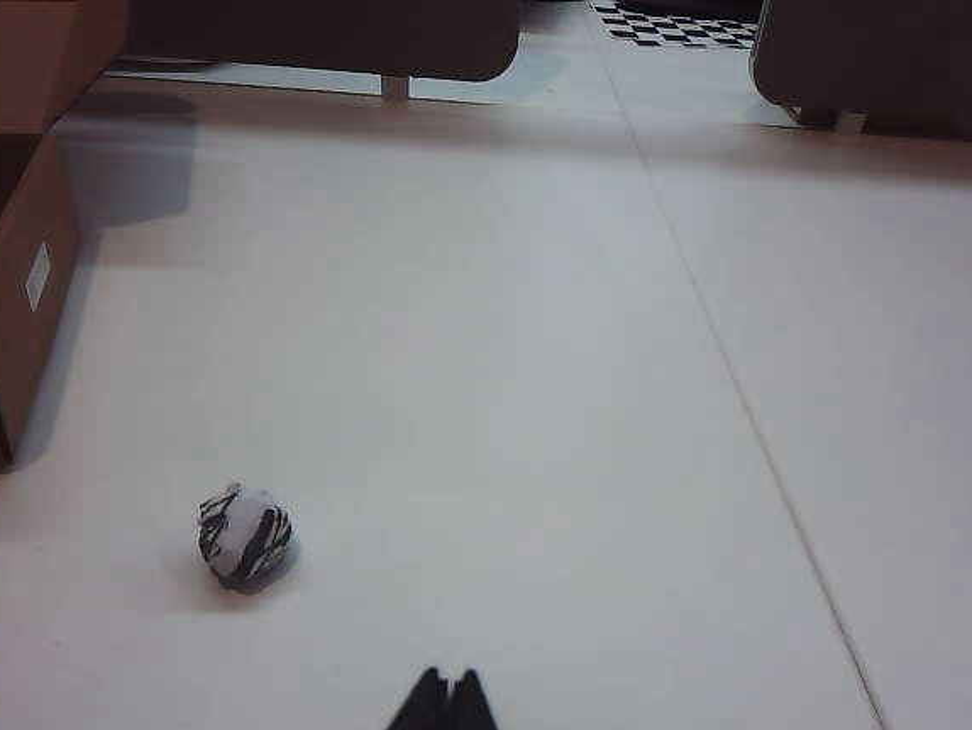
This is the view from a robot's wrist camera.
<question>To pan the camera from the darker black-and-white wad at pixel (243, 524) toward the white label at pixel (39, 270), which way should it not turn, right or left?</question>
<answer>right</answer>
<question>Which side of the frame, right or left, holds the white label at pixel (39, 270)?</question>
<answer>left</answer>
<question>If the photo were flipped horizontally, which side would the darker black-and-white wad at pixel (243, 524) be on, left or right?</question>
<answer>right</answer>
